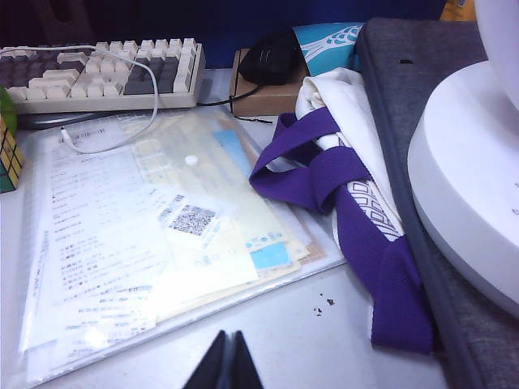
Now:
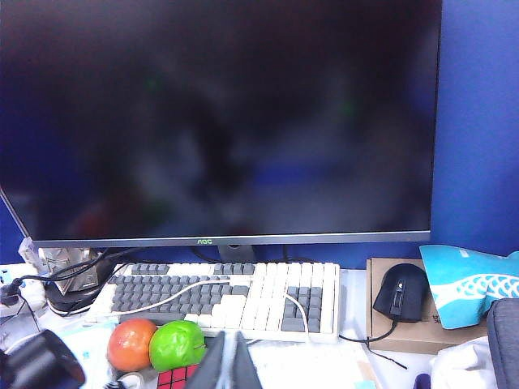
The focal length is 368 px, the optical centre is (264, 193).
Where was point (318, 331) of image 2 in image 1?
[170, 92]
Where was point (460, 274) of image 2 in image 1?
[331, 30]
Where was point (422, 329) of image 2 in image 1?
[291, 87]
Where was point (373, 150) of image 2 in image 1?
out of view
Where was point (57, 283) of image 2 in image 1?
out of view
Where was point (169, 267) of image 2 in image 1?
out of view
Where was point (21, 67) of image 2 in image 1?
out of view
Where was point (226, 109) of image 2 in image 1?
out of view
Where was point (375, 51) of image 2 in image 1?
out of view
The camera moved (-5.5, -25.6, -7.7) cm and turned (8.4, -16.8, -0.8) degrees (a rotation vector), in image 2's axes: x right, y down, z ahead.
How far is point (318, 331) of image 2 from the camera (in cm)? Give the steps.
In image 1: (170, 92)
Lens distortion: small
Corrected for the turn = (170, 92) rotated by (-8.4, 16.8, 0.8) degrees = (282, 150)
Disparity in y = 150 − 331 = -181 px
Pixels from centre = 150 − 193 = -43 px
Depth = (focal length × move down − pixels from centre × move ahead) / disparity = (368 × (-25.6) − (-43) × (-7.7)) / (-181) = (-9420.8 − 331.1) / (-181) = -9751.9 / (-181) = 53.9 cm
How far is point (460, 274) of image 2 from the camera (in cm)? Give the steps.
In image 1: (331, 30)
Lens distortion: small
Corrected for the turn = (331, 30) rotated by (-8.4, 16.8, 0.8) degrees = (447, 80)
Disparity in y = 80 − 274 = -194 px
Pixels from centre = 80 − 193 = -113 px
Depth = (focal length × move down − pixels from centre × move ahead) / disparity = (368 × (-25.6) − (-113) × (-7.7)) / (-194) = (-9420.8 − 870.1) / (-194) = -10290.9 / (-194) = 53.0 cm
